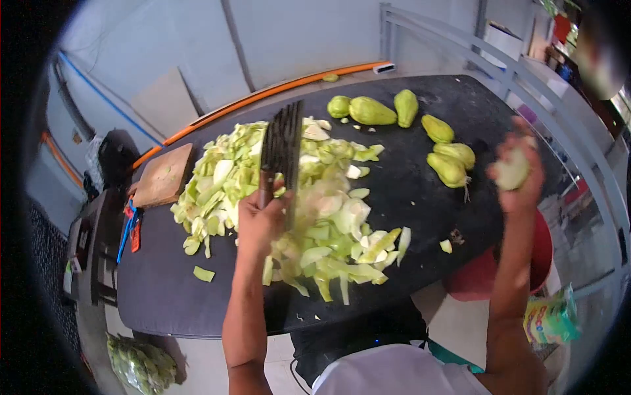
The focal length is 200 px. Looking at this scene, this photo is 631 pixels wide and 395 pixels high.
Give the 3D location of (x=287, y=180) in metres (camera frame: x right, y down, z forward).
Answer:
(-0.078, -0.011, 0.332)

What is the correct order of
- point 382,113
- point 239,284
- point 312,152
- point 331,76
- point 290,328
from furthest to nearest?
point 331,76
point 382,113
point 312,152
point 290,328
point 239,284

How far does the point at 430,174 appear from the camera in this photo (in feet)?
1.595

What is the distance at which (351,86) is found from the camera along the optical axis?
743 mm

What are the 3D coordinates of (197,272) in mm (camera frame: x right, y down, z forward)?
(-323, 201, 365)

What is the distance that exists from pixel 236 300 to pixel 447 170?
49.9 centimetres

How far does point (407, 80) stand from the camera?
74.8 centimetres

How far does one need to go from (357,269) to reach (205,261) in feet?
1.165

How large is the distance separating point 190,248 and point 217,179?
199 mm

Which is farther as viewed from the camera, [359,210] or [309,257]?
[359,210]

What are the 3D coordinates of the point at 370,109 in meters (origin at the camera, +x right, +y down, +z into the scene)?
(0.101, -0.217, 0.533)

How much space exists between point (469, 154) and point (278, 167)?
1.500ft

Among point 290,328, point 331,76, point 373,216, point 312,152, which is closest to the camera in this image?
point 290,328

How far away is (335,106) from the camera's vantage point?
1.896ft

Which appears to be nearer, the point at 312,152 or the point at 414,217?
the point at 414,217

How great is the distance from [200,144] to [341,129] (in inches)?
20.96

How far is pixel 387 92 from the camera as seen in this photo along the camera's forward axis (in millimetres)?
738

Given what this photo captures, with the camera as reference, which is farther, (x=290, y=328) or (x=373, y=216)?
(x=373, y=216)

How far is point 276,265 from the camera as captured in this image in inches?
14.60

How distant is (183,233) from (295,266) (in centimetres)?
33.9

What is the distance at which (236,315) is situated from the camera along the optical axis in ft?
0.830

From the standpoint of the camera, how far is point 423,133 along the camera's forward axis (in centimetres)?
58.2

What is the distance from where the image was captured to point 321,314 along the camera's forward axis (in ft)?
1.055
